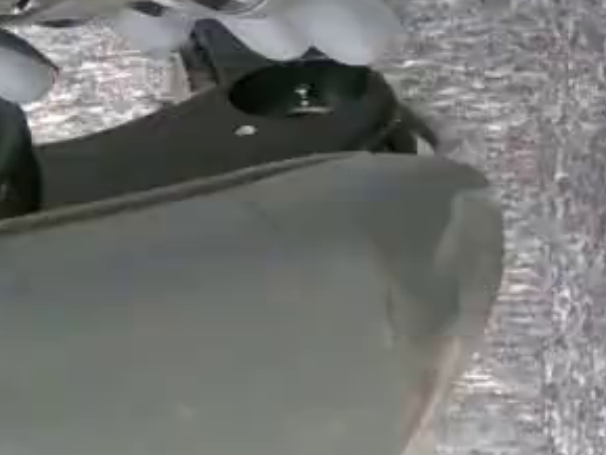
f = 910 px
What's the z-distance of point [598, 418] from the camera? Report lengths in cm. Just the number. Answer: 81.6
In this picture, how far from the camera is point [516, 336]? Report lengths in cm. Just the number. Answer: 79.2
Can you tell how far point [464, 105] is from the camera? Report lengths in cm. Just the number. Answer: 69.8
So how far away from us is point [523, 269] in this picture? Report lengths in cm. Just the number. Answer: 75.8
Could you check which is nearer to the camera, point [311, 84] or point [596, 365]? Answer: point [311, 84]
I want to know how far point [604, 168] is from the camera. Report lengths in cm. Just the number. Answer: 70.1
